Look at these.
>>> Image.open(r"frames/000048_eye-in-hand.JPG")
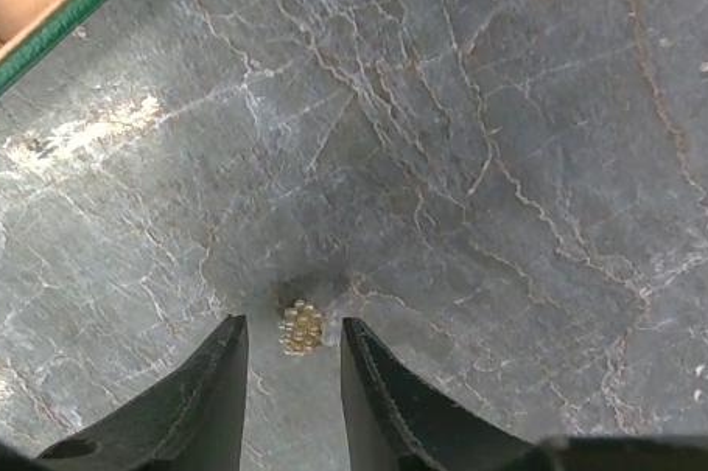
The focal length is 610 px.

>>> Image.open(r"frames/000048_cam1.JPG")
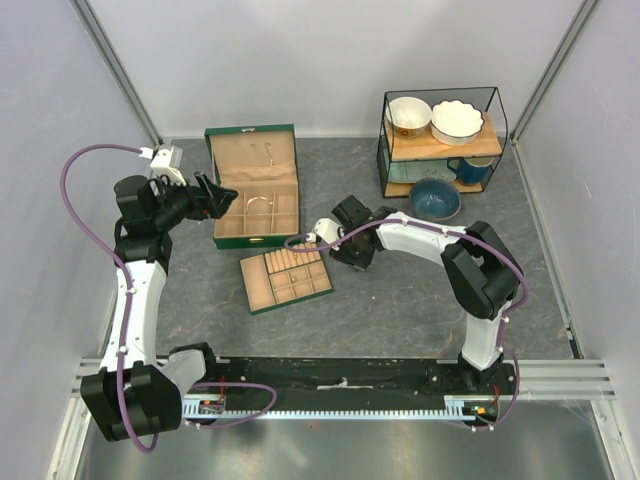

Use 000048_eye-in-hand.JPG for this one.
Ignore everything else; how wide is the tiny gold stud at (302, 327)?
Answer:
0.5 in, roughly.
